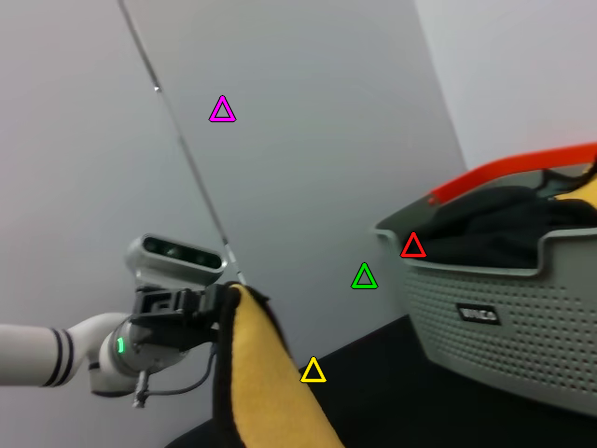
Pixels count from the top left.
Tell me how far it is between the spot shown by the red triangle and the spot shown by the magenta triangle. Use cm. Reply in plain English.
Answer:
32.6 centimeters
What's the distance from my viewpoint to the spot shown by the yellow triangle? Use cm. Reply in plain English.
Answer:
79.9 centimeters from the camera.
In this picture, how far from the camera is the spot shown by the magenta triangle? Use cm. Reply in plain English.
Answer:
Depth: 76.7 centimeters.
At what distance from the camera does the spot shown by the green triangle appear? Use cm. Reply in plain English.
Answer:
Roughly 84.7 centimeters from the viewpoint.
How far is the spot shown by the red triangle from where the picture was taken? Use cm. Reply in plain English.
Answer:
62.2 centimeters or so.
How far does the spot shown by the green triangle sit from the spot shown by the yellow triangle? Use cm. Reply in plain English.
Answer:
Around 15.8 centimeters, point to point.
